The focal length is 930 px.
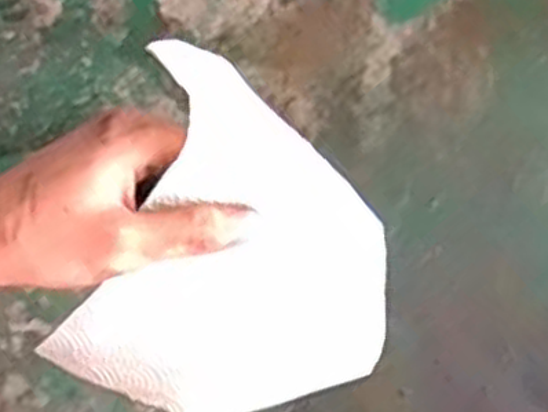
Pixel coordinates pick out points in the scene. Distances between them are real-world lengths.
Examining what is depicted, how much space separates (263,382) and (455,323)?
97.6cm

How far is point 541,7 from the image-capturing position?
60.07 inches

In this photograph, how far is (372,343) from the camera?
467 millimetres

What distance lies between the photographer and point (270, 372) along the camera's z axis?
0.453 m

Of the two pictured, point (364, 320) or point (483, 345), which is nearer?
point (364, 320)

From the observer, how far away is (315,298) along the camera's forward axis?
0.435 m

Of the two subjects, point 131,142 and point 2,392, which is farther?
point 2,392

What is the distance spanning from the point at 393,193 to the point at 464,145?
13.9cm

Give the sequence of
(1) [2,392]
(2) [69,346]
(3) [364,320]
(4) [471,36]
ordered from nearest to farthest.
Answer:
(2) [69,346], (3) [364,320], (1) [2,392], (4) [471,36]

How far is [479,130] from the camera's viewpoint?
1471 mm

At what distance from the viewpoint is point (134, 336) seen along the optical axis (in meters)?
0.411

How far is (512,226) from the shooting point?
1.411 metres

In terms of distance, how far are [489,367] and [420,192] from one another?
0.272 metres

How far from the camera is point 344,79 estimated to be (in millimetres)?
1488

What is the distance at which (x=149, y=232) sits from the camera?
0.352 m

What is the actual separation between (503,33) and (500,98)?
0.112 metres

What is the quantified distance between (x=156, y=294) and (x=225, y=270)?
3.1 cm

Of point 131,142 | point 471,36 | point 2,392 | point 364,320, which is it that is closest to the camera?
point 131,142

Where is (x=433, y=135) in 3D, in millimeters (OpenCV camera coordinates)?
(247, -110, 1466)

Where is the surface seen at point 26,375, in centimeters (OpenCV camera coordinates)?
(-36.3, 24.8, 137.1)

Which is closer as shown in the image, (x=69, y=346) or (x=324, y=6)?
(x=69, y=346)

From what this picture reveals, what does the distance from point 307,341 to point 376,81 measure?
3.556 feet

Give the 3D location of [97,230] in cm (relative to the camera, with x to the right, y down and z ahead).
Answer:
(-6.6, 0.9, 34.6)
